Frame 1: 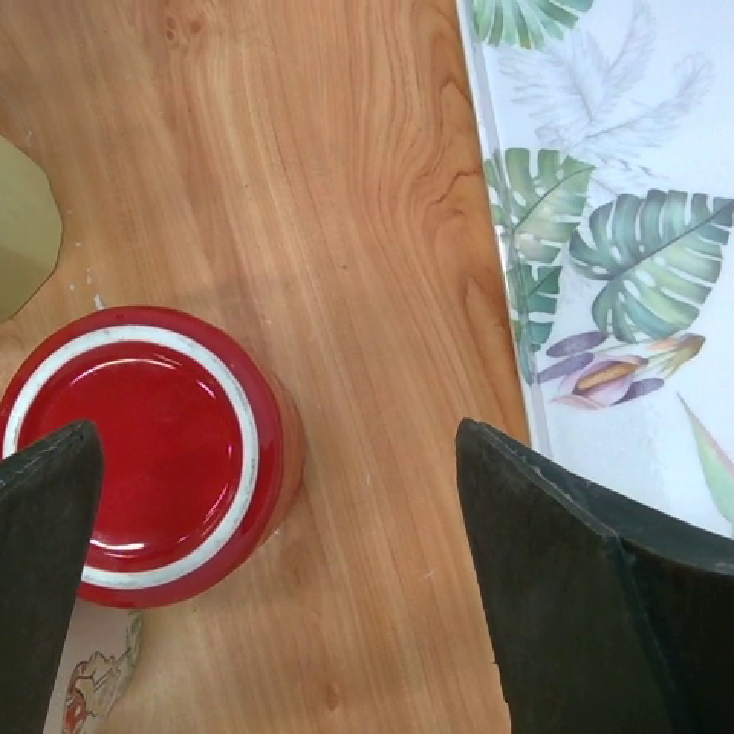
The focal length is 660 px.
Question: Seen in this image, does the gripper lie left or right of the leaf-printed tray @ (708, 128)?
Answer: left

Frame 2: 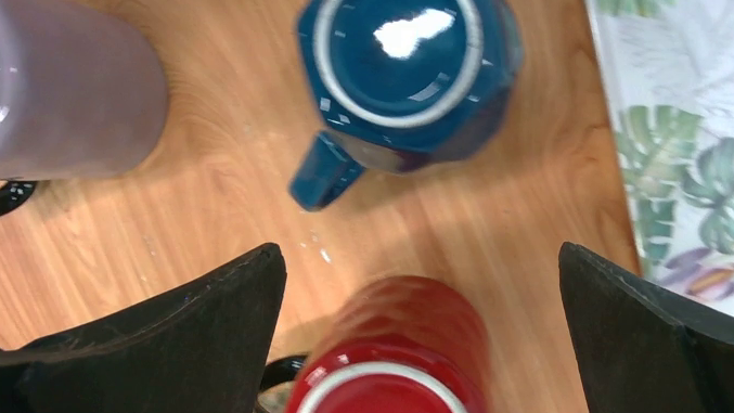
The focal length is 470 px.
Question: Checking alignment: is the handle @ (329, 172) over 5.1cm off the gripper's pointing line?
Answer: No

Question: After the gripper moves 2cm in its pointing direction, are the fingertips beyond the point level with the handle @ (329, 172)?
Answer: No

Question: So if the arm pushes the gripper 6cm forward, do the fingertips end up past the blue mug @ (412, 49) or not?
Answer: Yes

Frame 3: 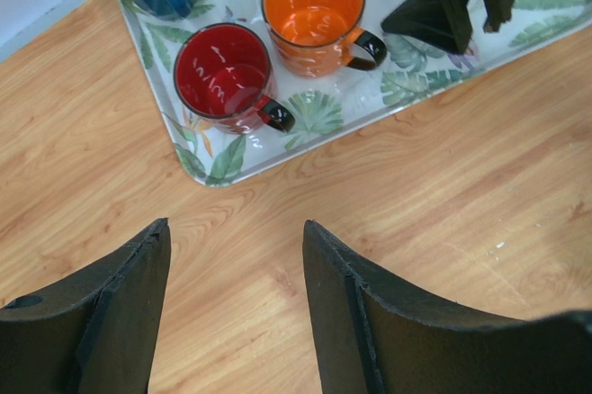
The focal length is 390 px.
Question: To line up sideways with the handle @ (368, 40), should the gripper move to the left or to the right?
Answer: right

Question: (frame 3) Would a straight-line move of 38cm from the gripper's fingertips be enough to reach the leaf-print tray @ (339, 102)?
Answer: Yes

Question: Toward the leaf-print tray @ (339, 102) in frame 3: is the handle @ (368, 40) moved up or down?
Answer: down

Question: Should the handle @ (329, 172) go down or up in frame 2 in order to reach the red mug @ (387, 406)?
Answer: down

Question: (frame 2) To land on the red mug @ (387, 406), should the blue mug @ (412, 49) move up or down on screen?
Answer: down

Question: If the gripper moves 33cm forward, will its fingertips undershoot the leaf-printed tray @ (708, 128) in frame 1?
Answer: No

